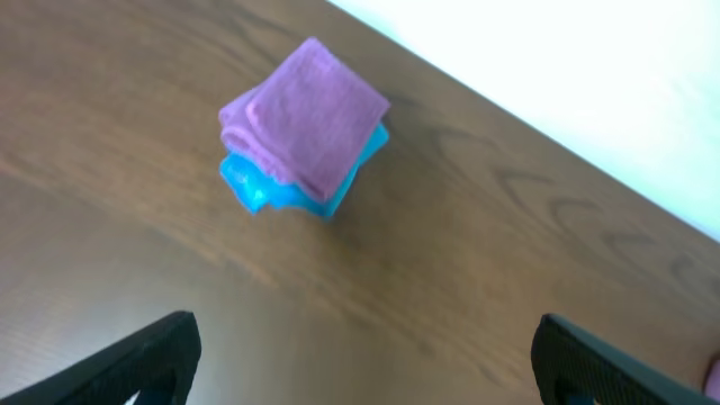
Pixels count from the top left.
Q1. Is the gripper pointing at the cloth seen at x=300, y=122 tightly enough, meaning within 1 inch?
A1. No.

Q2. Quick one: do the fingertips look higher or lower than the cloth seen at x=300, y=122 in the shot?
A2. Lower.

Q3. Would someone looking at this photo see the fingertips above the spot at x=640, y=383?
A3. Yes.

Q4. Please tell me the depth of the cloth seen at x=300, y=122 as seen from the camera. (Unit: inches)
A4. 13.2

